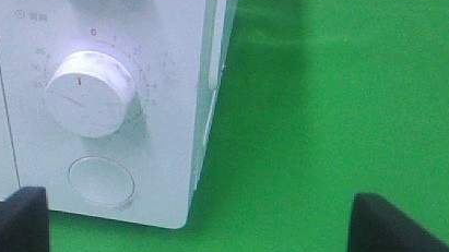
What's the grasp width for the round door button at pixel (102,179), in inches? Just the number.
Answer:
1.4
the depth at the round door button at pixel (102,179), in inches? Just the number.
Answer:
11.3
